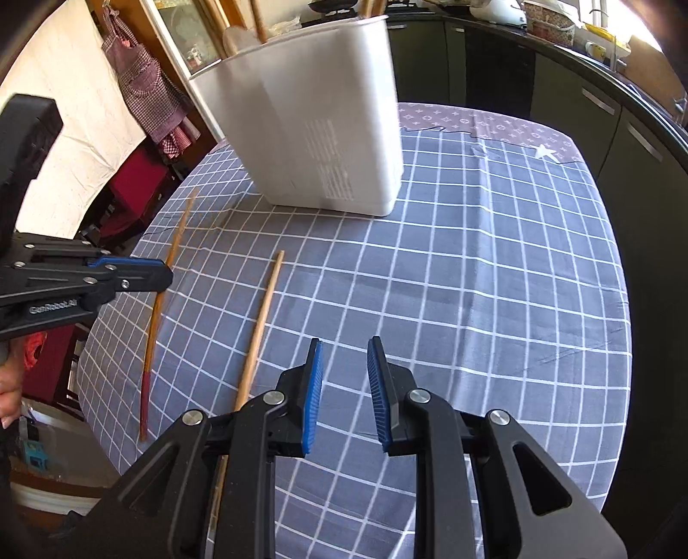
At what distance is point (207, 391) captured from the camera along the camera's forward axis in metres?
0.178

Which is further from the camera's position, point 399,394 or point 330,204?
point 330,204

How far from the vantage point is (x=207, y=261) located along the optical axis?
0.247 meters

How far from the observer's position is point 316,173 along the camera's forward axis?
19.6 cm

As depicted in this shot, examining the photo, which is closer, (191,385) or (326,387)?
(326,387)

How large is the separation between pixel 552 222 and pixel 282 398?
249mm

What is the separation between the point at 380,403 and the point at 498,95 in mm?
1334

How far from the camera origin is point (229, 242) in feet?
0.826

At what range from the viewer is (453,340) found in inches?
6.19

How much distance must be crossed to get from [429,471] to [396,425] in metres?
0.022

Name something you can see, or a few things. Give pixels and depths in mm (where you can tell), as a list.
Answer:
- red-ended chopstick (153,327)
- plain chopstick (260,327): 193 mm
- grey checked tablecloth (473,301): 166 mm
- basket (318,129): 154 mm

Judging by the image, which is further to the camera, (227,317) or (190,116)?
(190,116)

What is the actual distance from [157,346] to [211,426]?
20.1 centimetres

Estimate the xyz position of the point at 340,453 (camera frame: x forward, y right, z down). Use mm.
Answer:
(139, 0, 104)

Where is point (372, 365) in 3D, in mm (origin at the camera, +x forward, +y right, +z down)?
(103, 12, 33)

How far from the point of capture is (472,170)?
0.226 metres

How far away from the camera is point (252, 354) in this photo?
18.2 cm

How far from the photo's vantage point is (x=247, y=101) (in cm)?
14.4
